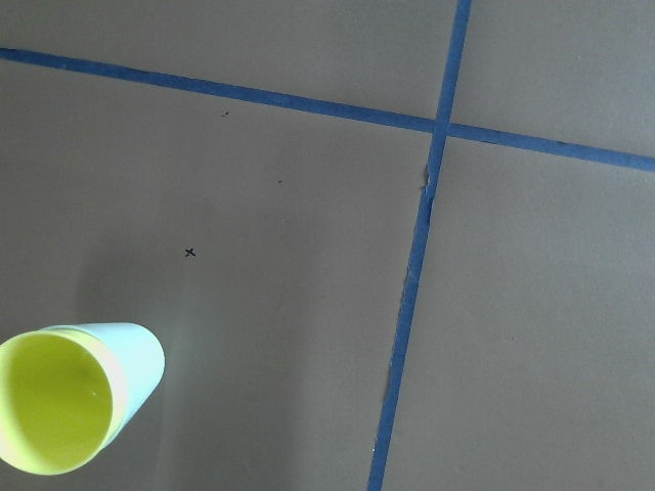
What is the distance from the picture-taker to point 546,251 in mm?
341

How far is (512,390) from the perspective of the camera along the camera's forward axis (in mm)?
340

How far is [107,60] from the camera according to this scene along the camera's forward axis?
1.157 ft

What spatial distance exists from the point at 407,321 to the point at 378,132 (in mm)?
140

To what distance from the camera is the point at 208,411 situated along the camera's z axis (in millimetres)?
346

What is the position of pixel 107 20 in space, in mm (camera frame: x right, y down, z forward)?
(-165, -167, 353)

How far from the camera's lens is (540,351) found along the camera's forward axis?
0.340m

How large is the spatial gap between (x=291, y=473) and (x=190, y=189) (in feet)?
0.721

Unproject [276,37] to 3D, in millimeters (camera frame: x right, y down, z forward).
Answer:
(-38, -153, 349)

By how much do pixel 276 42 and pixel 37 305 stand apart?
264 millimetres

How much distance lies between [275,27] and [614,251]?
296 millimetres

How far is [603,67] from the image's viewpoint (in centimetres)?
34.2

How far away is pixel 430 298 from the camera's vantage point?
13.51 inches

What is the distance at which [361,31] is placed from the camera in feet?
1.141

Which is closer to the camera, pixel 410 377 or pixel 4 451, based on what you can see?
pixel 4 451

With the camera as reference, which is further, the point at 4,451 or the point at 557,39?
the point at 557,39

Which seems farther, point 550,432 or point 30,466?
point 550,432

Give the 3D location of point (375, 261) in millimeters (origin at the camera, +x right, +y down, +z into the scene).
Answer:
(34, 13, 345)

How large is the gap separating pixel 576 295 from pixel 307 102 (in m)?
0.240

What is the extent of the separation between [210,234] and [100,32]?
0.569 feet

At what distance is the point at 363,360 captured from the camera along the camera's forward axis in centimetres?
34.4
